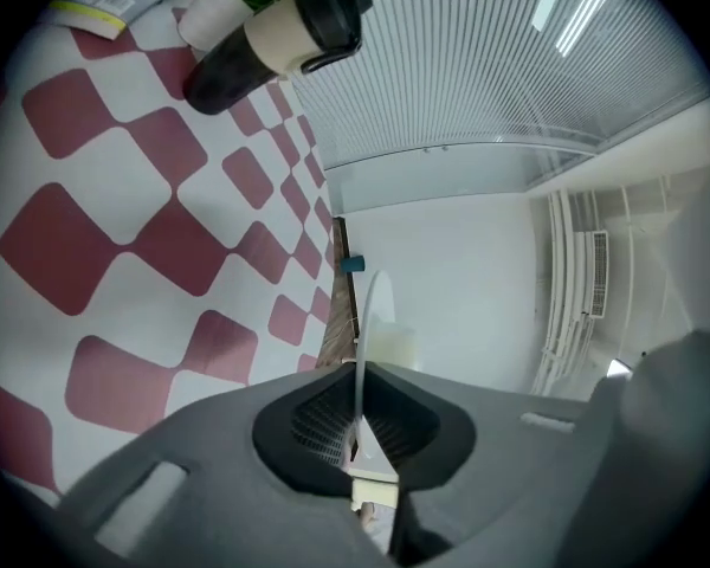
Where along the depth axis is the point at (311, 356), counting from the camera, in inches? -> The depth is 12.7 inches.
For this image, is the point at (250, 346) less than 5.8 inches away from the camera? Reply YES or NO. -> NO
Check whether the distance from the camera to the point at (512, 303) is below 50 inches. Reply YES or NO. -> NO
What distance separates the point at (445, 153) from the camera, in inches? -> Around 33.7 inches.
